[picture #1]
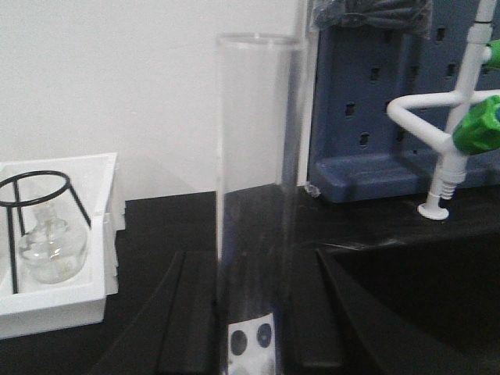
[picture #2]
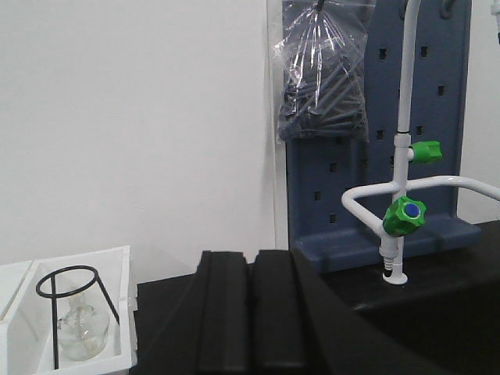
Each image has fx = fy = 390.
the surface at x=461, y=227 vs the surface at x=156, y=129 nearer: The surface at x=156, y=129.
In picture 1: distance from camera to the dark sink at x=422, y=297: 598 millimeters.
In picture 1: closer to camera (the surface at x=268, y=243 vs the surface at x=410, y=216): The surface at x=268, y=243.
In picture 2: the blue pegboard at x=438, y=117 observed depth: 815 millimeters.
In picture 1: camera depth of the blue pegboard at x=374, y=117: 660 millimeters.
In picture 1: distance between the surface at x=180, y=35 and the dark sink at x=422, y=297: 536 millimeters.
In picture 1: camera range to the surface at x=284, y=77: 84 millimeters.
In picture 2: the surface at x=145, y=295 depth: 734 millimeters.
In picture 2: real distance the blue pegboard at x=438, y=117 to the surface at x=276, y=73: 360 millimeters.
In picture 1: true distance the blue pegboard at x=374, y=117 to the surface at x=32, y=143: 548 millimeters.
